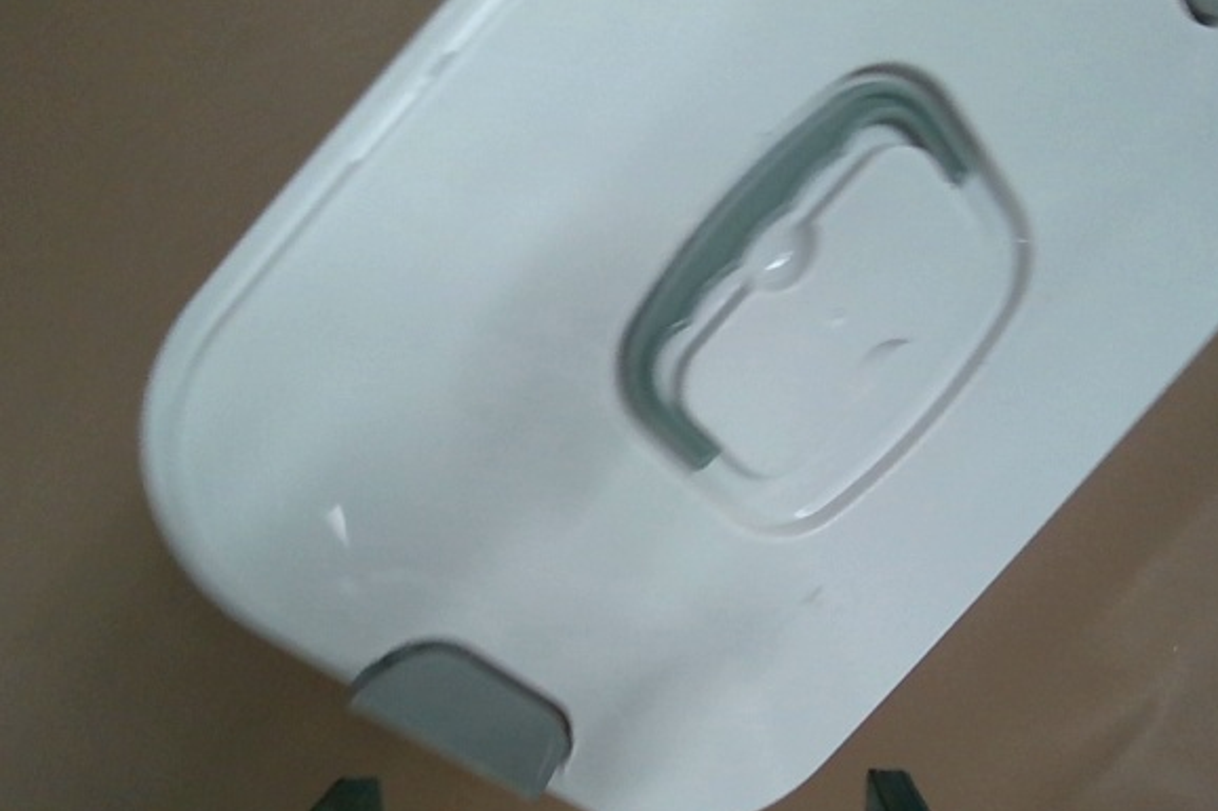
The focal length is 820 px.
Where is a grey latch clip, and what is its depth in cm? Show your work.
Position in the image: (460, 717)
Opposite edges: (442, 755), (490, 661)
Apparent size = sqrt((490 - 442)^2 + (755 - 661)^2) = 106 px
True size ≈ 3.1 cm
Depth = focal length * true size / apparent size = 820 * 3.1 / 106 = 24.0 cm
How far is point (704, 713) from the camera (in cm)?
25.9
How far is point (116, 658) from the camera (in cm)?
34.5
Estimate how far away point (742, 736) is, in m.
0.266
